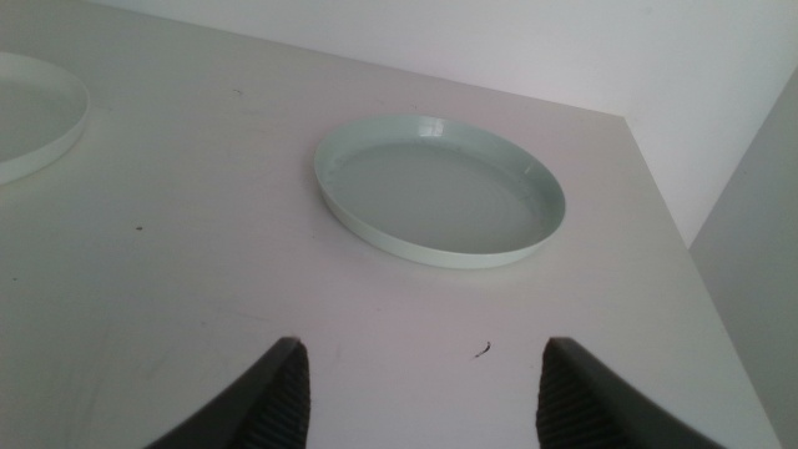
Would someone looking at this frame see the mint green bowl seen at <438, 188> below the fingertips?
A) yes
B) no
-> B
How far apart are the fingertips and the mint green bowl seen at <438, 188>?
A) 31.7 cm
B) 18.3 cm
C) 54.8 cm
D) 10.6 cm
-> A
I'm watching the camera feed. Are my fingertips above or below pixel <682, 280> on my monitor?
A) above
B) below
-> B
